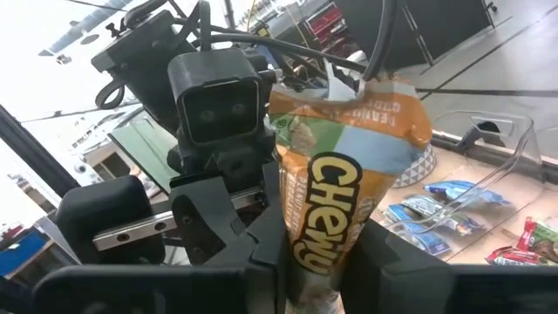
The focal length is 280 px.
Check whether the spot at pixel (320, 36) lies at a greater depth than the spot at pixel (523, 104).
yes
Relative to the camera, is the spot at pixel (212, 160) nearer than the spot at pixel (311, 182)?
no
Relative to the camera, is the spot at pixel (421, 183) nearer than the spot at pixel (338, 256)?
no
How much distance separates the camera from the spot at pixel (41, 50)?
301.1 centimeters
Kindly provide the distance between the spot at pixel (320, 36) and the spot at pixel (523, 104).
267.2 centimeters
how far away is the spot at pixel (421, 183) from the spot at pixel (338, 256)
54.1 centimeters
